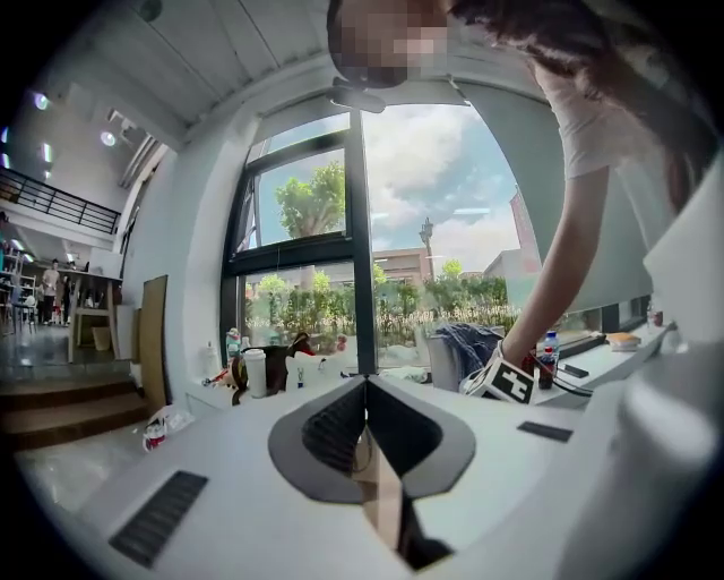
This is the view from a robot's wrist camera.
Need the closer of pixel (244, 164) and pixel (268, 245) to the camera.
pixel (268, 245)
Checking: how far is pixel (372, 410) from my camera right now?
9.3 cm
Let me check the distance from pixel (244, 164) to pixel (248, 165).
8.0 cm
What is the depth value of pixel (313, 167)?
89.8 cm
